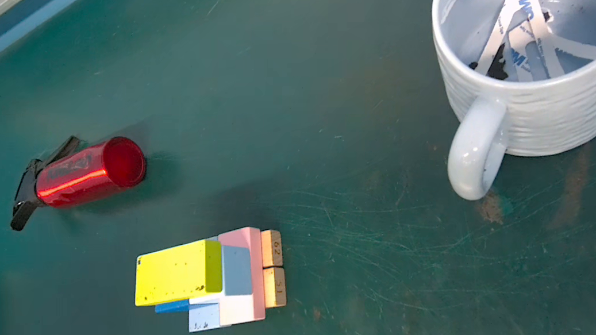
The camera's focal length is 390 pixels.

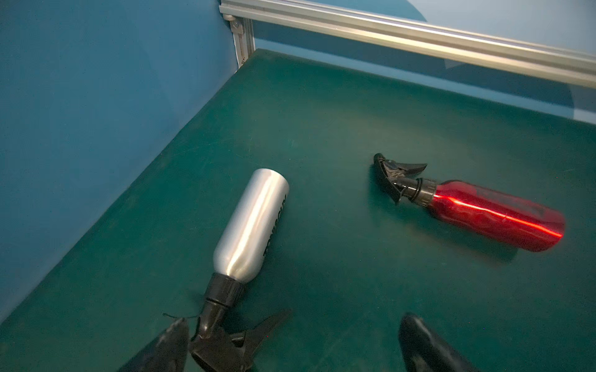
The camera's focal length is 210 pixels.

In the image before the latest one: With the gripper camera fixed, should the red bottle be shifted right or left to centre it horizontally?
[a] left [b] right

b

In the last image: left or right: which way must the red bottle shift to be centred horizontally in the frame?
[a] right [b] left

b

